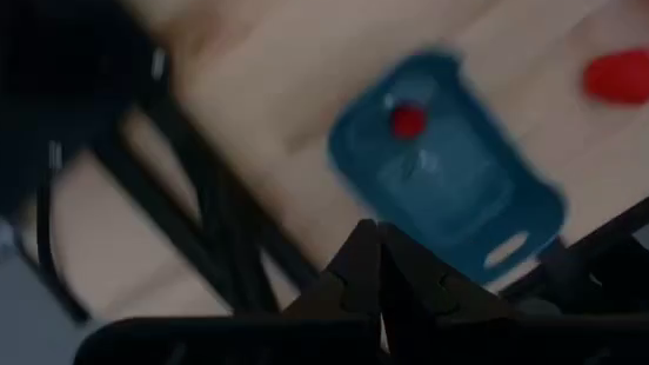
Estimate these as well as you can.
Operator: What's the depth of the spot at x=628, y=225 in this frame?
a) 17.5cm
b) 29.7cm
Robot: b) 29.7cm
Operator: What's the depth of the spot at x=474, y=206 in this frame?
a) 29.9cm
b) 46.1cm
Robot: a) 29.9cm
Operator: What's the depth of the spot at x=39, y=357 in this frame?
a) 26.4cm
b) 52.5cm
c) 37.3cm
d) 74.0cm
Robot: c) 37.3cm
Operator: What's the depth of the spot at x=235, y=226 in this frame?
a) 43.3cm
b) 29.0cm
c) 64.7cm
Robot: b) 29.0cm
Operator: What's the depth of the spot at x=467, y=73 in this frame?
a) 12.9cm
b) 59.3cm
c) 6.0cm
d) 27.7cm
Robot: d) 27.7cm
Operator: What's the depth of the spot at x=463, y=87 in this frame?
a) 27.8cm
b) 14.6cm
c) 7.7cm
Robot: a) 27.8cm
